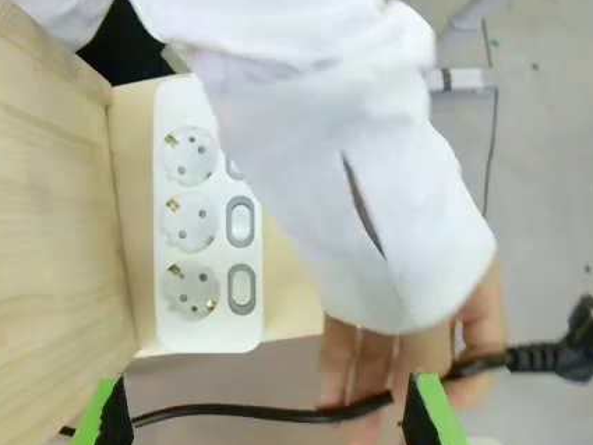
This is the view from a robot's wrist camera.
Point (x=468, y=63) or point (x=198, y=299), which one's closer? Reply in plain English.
Point (x=198, y=299) sits closer.
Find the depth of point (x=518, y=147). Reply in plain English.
That's 4.4 feet.
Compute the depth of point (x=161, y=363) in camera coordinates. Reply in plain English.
Looks like 1.3 feet.
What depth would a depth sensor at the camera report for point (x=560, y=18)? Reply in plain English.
About 4.5 feet.
